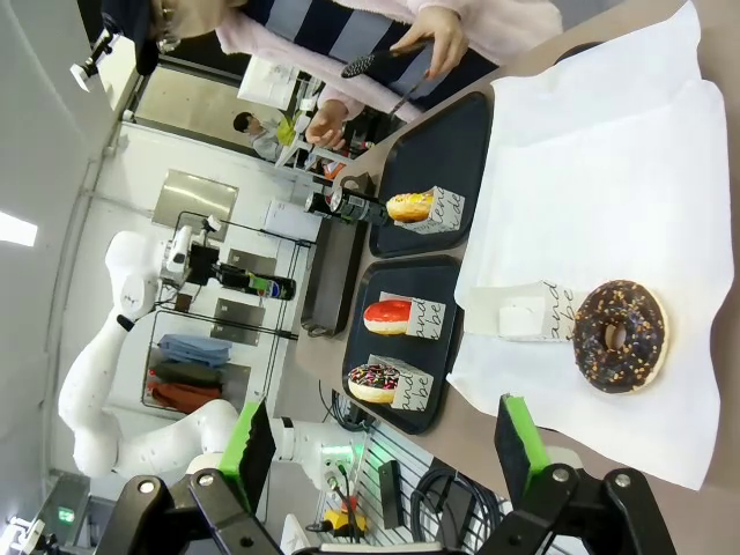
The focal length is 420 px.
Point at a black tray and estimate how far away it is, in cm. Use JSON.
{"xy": [428, 278], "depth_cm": 61.1}
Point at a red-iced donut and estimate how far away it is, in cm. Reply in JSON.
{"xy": [386, 317], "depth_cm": 57.9}
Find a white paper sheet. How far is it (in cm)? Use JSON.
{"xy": [622, 199], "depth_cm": 32.5}
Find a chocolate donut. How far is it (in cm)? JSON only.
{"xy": [622, 369], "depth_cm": 27.5}
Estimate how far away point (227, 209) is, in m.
3.978
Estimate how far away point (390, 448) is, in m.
0.861
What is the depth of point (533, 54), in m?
0.480
